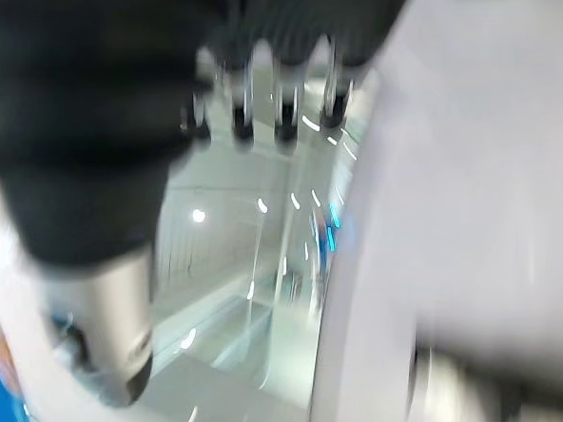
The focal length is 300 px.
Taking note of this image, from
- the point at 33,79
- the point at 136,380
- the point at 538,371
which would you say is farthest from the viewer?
the point at 538,371

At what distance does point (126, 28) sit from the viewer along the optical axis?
4.3 centimetres

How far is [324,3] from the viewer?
2.57 inches

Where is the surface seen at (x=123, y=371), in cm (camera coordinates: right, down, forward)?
(-3.6, 3.7, 6.5)

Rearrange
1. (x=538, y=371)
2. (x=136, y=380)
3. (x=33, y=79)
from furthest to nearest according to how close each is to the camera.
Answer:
(x=538, y=371), (x=136, y=380), (x=33, y=79)

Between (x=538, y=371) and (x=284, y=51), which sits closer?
(x=284, y=51)

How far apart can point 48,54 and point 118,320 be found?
4.8 centimetres

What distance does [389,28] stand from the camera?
8.1 cm

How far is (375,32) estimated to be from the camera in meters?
0.081

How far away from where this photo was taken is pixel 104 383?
6.5cm

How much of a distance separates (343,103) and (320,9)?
8.6 cm

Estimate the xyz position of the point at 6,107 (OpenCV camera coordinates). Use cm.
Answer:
(-4.0, -1.5, 4.1)

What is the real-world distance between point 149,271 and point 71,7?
47 mm

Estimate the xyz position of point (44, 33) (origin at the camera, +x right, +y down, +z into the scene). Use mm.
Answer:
(-32, -24, 39)

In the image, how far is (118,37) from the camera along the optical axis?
0.142 feet

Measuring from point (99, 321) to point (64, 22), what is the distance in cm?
5.1

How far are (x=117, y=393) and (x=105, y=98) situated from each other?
0.067 meters

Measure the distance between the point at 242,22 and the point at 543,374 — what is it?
8.65 inches

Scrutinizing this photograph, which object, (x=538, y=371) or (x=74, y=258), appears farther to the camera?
(x=538, y=371)

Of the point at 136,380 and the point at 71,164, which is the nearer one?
the point at 71,164

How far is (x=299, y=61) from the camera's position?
0.290 ft

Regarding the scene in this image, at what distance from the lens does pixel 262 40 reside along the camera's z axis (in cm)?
7.3

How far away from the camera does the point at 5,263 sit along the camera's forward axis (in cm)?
18.3
